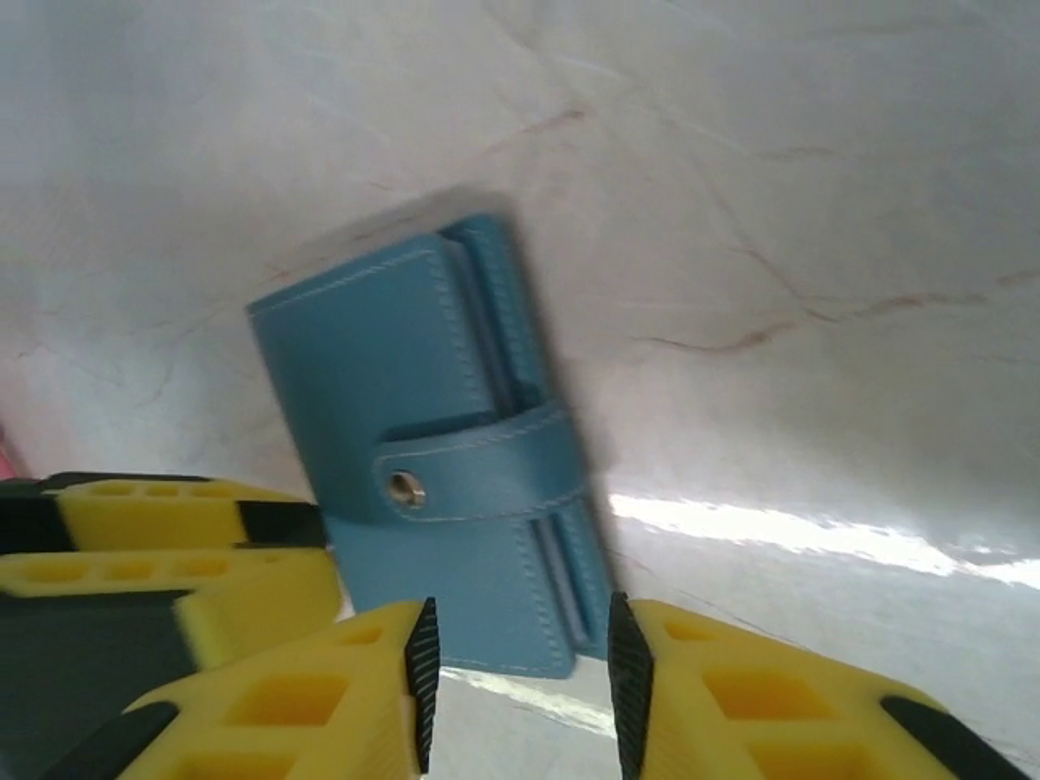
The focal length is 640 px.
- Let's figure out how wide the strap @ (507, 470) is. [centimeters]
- Roughly 2.1cm.
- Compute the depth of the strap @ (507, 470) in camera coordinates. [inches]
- Roughly 5.3in from the viewpoint.
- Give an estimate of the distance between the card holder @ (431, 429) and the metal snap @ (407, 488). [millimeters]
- It's about 17mm.
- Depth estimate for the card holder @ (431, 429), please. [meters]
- 0.143m or so.
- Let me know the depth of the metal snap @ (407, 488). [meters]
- It's roughly 0.149m from the lens.
